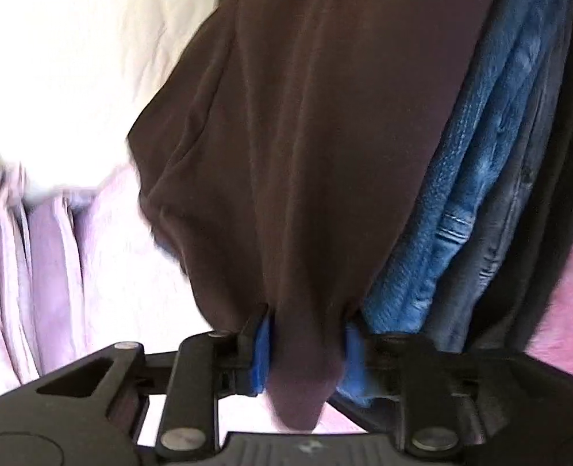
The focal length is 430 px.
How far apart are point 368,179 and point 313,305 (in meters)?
0.045

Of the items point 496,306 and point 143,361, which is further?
point 496,306

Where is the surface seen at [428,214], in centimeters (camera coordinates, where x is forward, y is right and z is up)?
(15.6, 5.4, 0.7)

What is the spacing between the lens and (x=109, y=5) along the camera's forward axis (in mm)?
420

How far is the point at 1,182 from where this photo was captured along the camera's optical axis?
0.601 m

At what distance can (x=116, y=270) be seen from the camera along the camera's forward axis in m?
0.602

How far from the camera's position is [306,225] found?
143mm

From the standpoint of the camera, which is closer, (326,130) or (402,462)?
(402,462)

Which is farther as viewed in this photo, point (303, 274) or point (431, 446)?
point (303, 274)

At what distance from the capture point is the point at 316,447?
6.2 centimetres

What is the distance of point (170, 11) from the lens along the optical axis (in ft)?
1.431

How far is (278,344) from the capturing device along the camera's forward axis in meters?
0.143

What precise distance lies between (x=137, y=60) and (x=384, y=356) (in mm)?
509

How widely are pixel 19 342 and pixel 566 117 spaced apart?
2.419 feet

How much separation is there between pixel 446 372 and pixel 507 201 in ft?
0.362

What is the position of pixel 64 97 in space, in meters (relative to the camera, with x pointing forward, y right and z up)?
(0.522, -0.315, 0.186)

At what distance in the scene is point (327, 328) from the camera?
0.141 m

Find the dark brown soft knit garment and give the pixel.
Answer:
[347,87]
